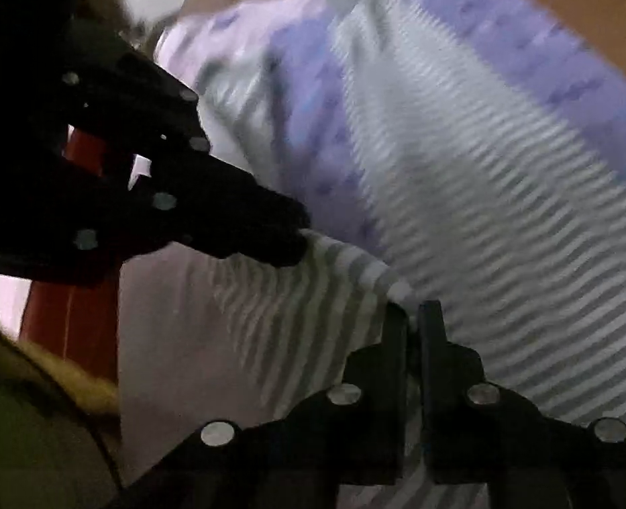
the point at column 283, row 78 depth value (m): 0.34
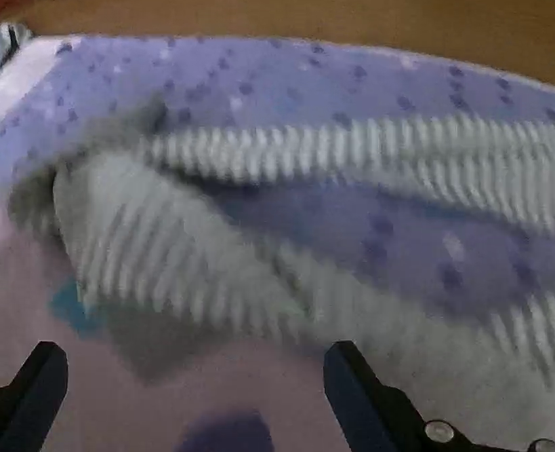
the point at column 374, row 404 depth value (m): 0.09
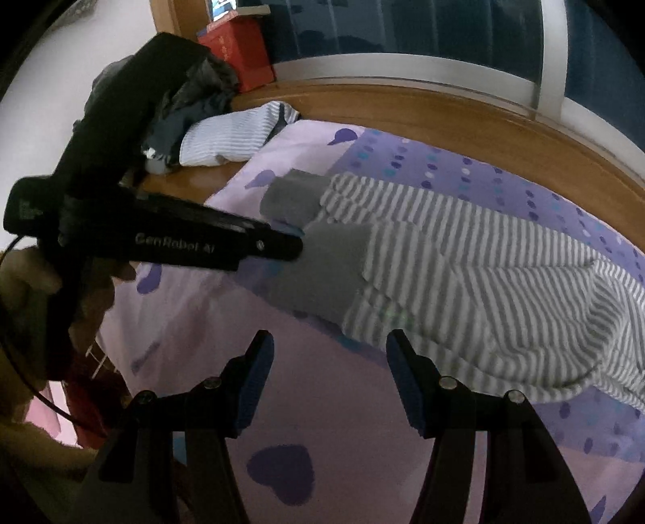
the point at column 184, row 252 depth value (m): 0.08
